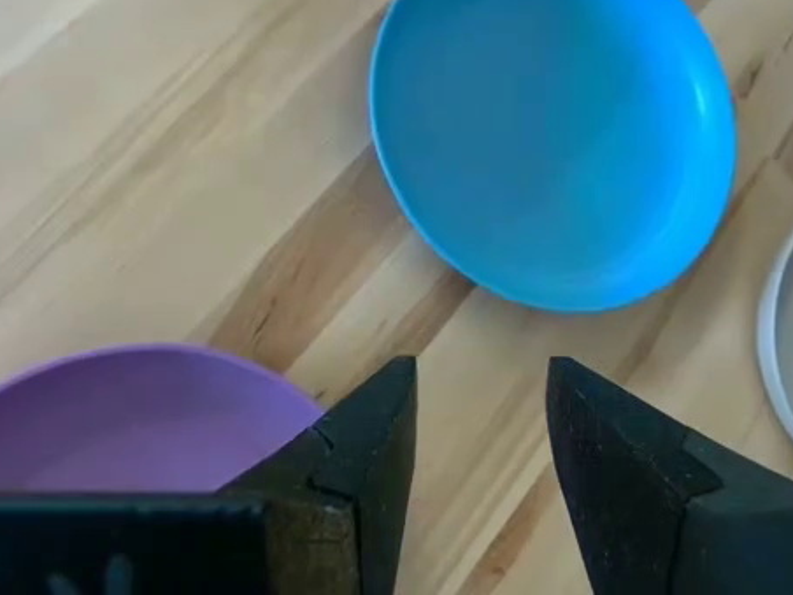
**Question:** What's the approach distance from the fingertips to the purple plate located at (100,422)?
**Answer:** Approx. 10.5 centimeters.

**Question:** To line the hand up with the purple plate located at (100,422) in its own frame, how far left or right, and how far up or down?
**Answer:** Left: 15.1 centimeters and down: 8.0 centimeters.

